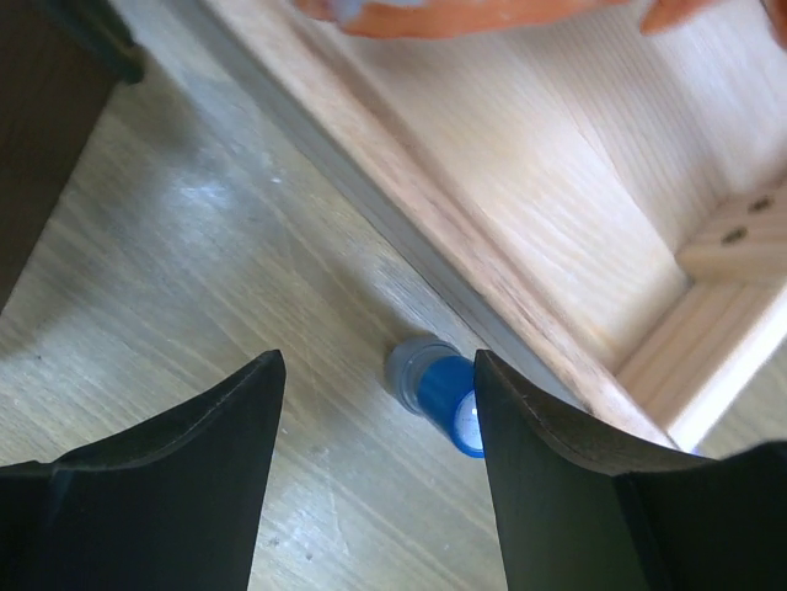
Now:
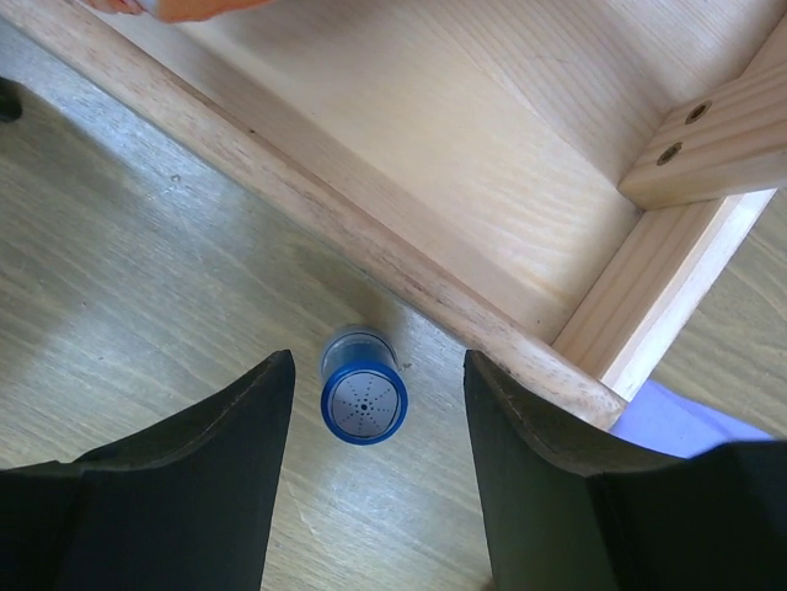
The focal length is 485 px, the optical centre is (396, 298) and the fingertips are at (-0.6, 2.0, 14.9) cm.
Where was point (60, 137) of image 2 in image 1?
[175, 109]
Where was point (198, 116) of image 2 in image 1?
[361, 121]
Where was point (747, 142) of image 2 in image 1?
out of view
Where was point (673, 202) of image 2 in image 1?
[728, 280]
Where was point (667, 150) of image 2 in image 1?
[729, 233]
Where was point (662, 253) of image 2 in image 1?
[720, 323]
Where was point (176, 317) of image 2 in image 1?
[255, 309]
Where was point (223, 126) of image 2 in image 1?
[381, 135]
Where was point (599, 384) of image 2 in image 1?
[665, 436]
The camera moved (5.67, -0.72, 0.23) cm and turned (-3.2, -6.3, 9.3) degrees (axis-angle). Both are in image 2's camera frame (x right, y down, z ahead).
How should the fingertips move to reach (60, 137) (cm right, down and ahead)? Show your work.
In image 1: (175, 109)
Lens distortion: small
With the camera's turn undone = (175, 109) rotated by (3.2, 6.3, -9.3) degrees = (204, 120)
Disparity in x = 204 - 60 = 144 px
Pixels from centre = 204 - 396 = -192 px
Depth = (focal length × move right - pixels from centre × move ahead) / disparity = (485 × 5.67 - (-192) × 0.23) / 144 = (2749.95 - (-44.16)) / 144 = 2794.11 / 144 = 19.4 cm
Right of the camera ≈ -13.7 cm
Down from the camera ≈ -6.5 cm
Offset = (right, down, depth) - fingertips = (-13.7, -6.5, 19.4) - (-0.6, 2.0, 14.9) = (-13.1, -8.5, 4.5) cm
Is that point where the fingertips would close? no
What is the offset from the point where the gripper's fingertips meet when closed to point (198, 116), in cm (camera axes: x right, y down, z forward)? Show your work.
In image 1: (361, 121)
Lens distortion: small
With the camera's turn undone = (361, 121) rotated by (3.2, 6.3, -9.3) degrees = (383, 95)
Disparity in x = 383 - 198 = 185 px
Pixels from centre = 383 - 396 = -13 px
Depth = (focal length × move right - pixels from centre × move ahead) / disparity = (485 × 5.67 - (-13) × 0.23) / 185 = (2749.95 - (-2.99)) / 185 = 2752.94 / 185 = 14.9 cm
Right of the camera = (x - centre x) × depth / focal length = (198 - 396) × 14.9 / 485 = -6.1 cm
Down from the camera = (y - centre y) × depth / focal length = (116 - 298) × 14.9 / 485 = -5.6 cm
Offset = (right, down, depth) - fingertips = (-6.1, -5.6, 14.9) - (-0.6, 2.0, 14.9) = (-5.5, -7.6, 0.0) cm
Is that point where the fingertips would close? no
